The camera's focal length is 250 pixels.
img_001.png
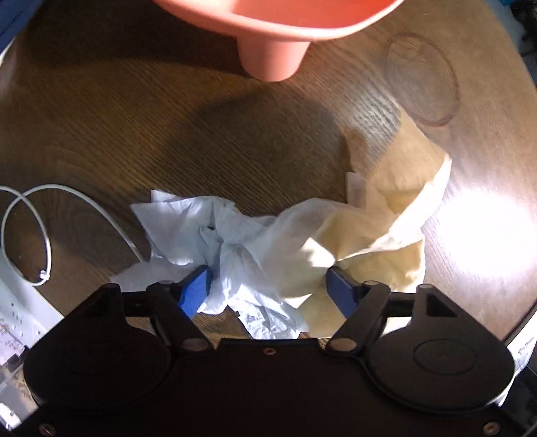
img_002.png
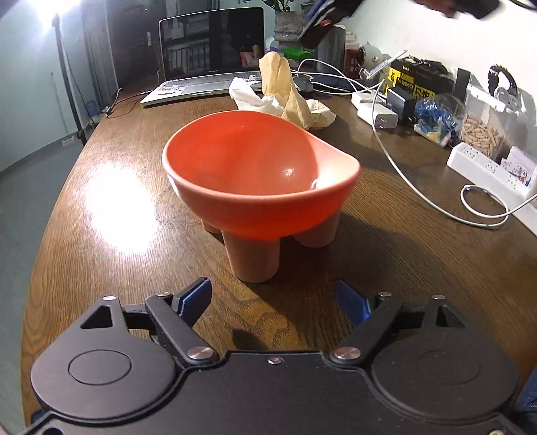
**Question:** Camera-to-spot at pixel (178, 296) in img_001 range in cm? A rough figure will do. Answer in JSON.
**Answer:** {"estimate_cm": 10}

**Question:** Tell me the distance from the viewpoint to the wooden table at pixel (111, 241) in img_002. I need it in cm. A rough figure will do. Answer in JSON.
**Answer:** {"estimate_cm": 20}

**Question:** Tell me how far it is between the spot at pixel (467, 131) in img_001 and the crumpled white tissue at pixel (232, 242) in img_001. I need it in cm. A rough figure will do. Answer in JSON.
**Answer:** {"estimate_cm": 23}

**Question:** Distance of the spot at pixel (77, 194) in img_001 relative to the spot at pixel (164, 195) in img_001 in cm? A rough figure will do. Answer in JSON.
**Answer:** {"estimate_cm": 9}

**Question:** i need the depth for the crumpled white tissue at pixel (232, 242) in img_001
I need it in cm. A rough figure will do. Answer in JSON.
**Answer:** {"estimate_cm": 15}

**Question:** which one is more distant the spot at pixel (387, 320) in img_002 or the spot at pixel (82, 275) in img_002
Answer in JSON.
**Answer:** {"estimate": "spot at pixel (82, 275) in img_002"}

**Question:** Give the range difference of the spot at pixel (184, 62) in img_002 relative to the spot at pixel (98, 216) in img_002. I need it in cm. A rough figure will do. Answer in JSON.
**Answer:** {"estimate_cm": 38}

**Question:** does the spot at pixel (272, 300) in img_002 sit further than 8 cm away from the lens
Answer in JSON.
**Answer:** {"estimate": true}

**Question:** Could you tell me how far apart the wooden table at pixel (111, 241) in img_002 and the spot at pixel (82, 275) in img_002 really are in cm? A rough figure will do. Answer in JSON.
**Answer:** {"estimate_cm": 4}

